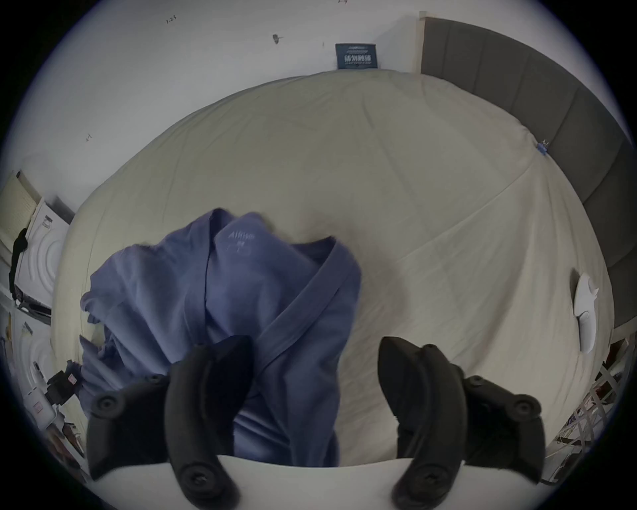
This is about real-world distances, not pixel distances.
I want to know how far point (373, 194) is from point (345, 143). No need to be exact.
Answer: Approx. 10 centimeters.
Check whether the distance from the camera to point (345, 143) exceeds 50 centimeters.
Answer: No.
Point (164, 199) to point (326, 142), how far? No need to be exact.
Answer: Approx. 27 centimeters.
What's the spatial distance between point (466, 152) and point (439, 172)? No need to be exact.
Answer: Approx. 9 centimeters.
